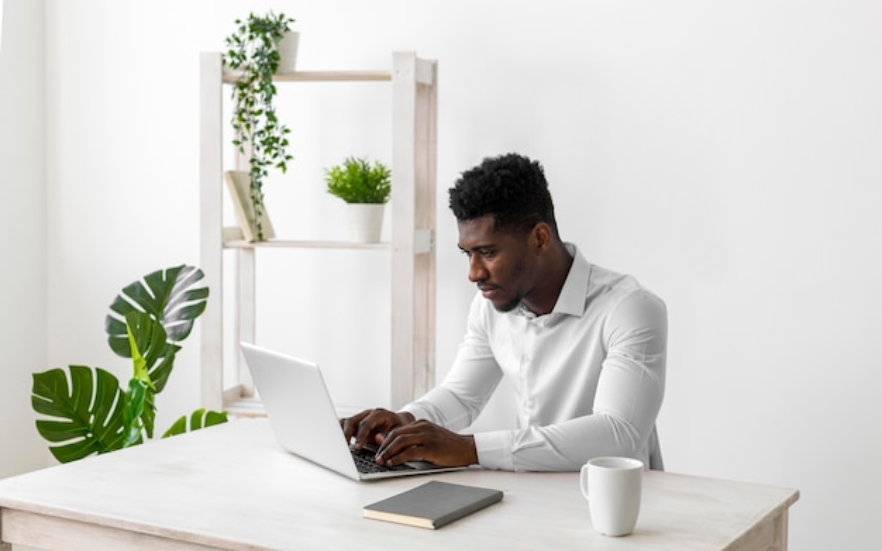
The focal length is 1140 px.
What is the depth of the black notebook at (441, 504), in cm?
176.1
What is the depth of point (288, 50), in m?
3.50
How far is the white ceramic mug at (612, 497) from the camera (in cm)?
164.2
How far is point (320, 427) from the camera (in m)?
2.05
